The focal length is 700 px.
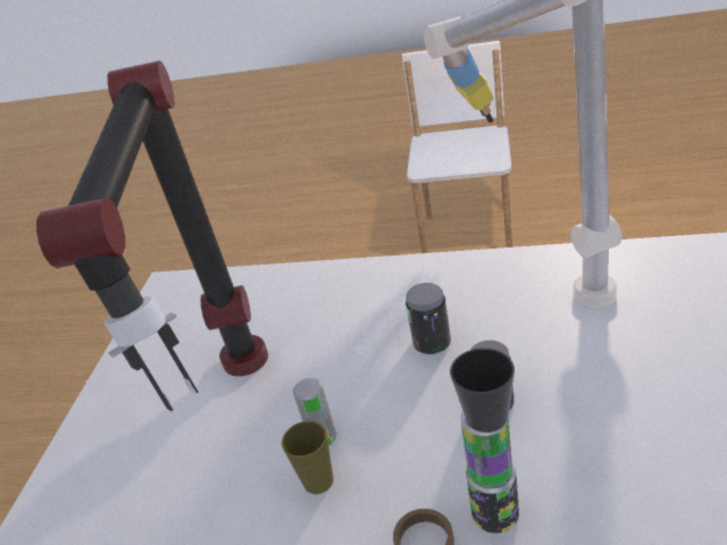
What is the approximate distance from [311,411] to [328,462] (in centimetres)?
9.4

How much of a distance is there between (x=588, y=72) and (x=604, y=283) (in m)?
0.447

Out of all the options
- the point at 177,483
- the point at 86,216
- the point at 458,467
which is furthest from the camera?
the point at 177,483

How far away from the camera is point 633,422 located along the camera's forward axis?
3.938 feet

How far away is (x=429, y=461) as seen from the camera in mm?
1210

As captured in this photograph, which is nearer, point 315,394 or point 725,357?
point 315,394

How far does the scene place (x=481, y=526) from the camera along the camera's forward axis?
1.082m

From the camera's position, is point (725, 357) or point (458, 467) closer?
point (458, 467)

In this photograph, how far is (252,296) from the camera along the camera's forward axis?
1.687 m

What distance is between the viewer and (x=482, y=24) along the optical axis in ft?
4.291

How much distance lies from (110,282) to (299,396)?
0.422 m

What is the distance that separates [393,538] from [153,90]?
2.594 ft

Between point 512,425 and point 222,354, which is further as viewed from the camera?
point 222,354

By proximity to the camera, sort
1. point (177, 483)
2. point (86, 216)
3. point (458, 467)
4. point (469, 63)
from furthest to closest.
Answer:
point (469, 63) > point (177, 483) > point (458, 467) > point (86, 216)

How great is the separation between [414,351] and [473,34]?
2.080 ft

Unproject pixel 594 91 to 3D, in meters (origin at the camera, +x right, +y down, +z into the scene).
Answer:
(0.398, -0.312, 1.206)

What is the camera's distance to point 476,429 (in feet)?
3.120

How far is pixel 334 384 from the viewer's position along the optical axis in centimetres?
140.1

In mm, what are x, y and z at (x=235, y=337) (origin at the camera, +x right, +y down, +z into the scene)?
(-261, 133, 1428)

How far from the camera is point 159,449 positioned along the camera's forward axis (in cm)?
134.4

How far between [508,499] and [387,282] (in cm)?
70.0

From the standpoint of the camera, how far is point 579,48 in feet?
3.861

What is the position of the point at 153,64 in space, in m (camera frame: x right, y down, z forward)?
(-0.331, -0.329, 1.106)
